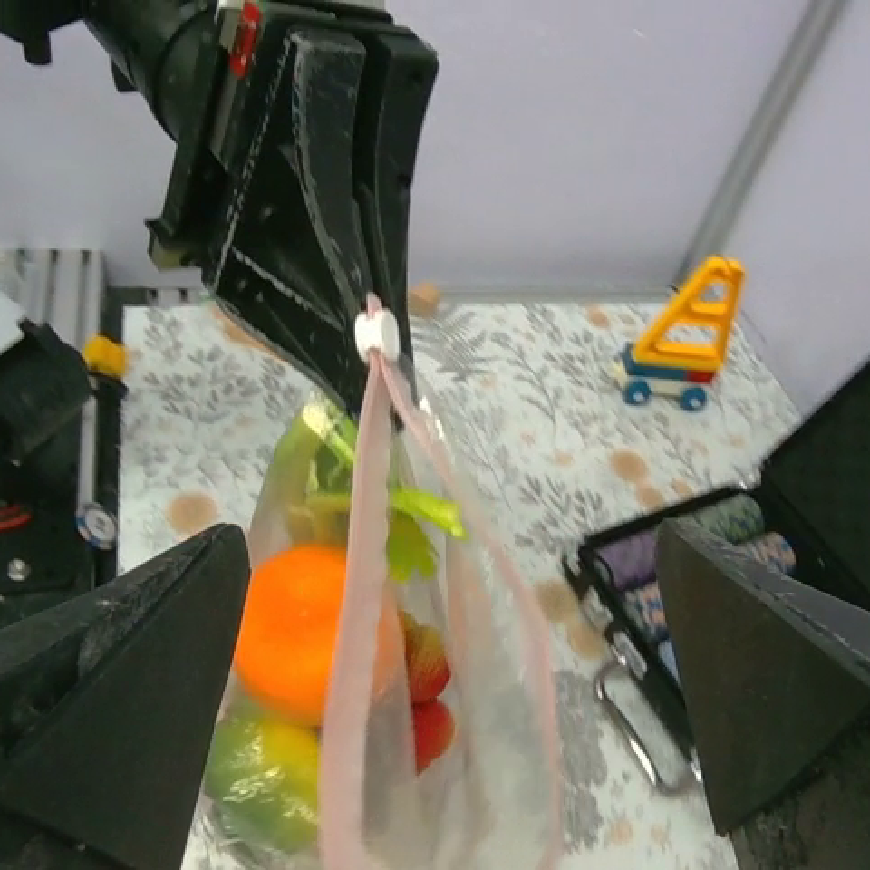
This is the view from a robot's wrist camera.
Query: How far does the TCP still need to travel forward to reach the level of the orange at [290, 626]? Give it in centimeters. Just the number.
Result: 5
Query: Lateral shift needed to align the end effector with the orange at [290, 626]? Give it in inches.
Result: 2 left
